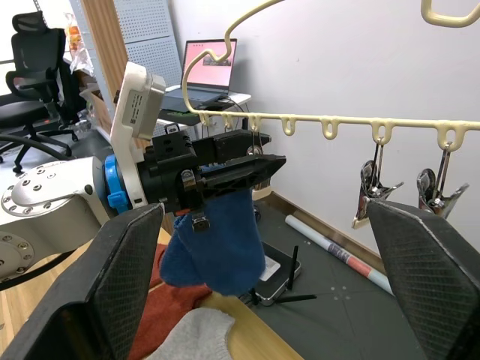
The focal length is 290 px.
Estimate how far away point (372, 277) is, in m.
1.083
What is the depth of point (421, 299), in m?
0.074
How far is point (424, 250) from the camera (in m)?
0.073
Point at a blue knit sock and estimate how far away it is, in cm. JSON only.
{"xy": [226, 264], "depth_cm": 30.0}
